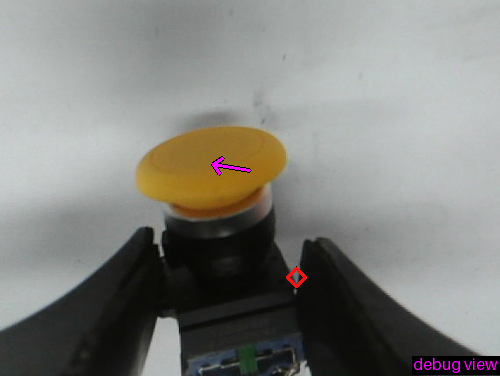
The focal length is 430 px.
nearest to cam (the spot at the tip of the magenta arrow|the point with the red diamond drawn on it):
The spot at the tip of the magenta arrow
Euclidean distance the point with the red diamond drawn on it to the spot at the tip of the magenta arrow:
8.3 centimetres
